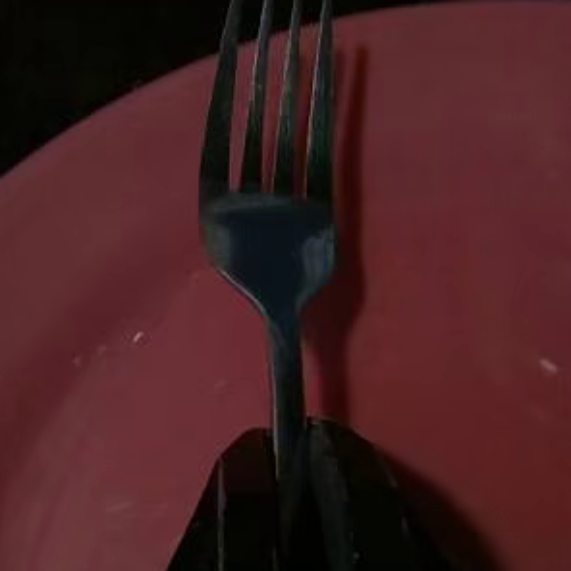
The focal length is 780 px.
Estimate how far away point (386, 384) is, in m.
0.124
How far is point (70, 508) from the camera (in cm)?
12.2
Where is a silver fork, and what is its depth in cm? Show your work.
Position in the image: (271, 236)
Endpoints: (203, 235), (334, 233)
Size in pixels = √((334 − 203)² + (235 − 233)²) = 131 px
Physical size ≈ 2.0 cm
Distance = focal length × physical size ÷ size in pixels = 780 × 2.0 ÷ 131 = 11.9 cm
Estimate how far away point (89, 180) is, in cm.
14.0
